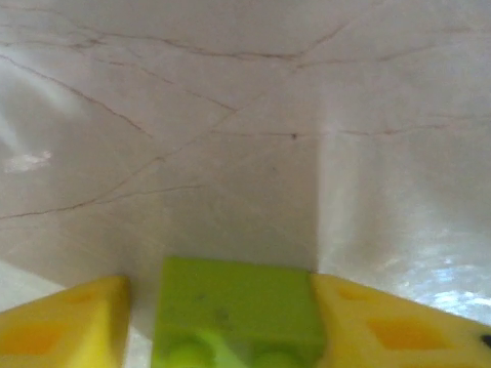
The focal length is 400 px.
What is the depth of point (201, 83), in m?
0.069
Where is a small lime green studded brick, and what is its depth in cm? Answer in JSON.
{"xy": [238, 301], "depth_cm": 7.8}
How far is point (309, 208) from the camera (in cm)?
8.0
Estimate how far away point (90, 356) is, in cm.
6.3
